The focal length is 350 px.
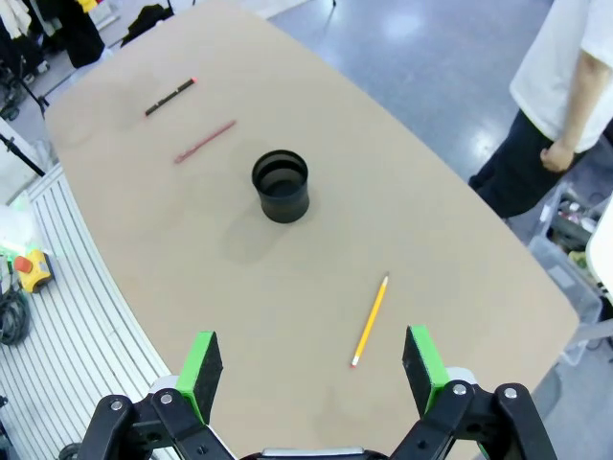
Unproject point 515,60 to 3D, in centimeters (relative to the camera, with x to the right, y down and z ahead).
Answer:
(149.1, -127.2, 194.1)

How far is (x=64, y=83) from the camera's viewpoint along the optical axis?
172.2cm

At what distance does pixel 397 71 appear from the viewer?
187.9 centimetres

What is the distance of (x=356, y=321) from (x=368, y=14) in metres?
2.333

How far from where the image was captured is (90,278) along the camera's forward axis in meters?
0.692

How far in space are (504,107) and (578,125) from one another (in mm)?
1401

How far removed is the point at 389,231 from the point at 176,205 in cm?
37.3

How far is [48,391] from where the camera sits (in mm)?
605

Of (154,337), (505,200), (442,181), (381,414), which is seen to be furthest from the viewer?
(505,200)

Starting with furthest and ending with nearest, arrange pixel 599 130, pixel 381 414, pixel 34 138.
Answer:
pixel 34 138 → pixel 599 130 → pixel 381 414

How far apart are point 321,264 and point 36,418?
793mm

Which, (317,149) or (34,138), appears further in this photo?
(34,138)

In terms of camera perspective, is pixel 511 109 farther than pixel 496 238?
Yes

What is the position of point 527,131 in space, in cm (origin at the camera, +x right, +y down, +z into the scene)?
(63.8, -31.1, 83.6)

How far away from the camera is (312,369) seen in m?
0.501

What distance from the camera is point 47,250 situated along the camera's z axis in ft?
2.343

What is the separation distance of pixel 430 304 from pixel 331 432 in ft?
0.827

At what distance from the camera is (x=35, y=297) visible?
0.677 meters

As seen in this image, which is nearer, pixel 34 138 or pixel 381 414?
pixel 381 414

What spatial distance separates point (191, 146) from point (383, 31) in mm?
1979

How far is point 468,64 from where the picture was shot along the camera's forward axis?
75.20 inches

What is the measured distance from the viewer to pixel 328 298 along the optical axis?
0.535 metres

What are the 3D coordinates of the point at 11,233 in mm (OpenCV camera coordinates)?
(-743, -15, 648)
